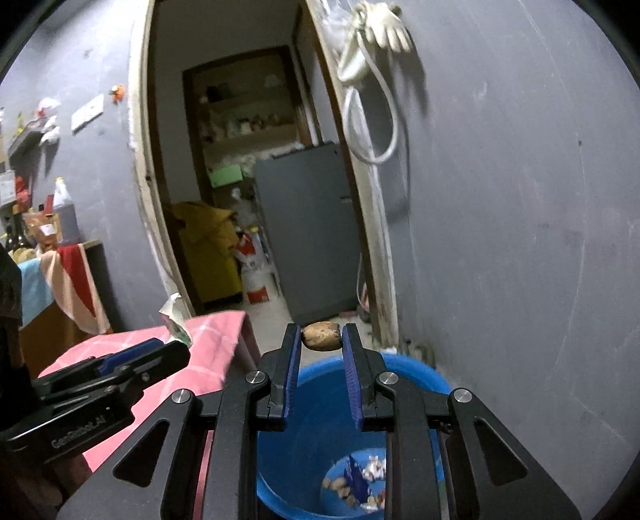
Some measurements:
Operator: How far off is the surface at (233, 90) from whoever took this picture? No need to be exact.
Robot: 161 cm
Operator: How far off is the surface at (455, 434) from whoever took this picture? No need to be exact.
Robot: 5 cm
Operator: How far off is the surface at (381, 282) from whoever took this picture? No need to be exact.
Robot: 87 cm
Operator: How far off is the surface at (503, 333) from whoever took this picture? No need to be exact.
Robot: 44 cm
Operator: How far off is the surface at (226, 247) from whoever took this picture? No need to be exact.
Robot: 161 cm
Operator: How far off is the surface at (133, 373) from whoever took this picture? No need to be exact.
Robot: 9 cm
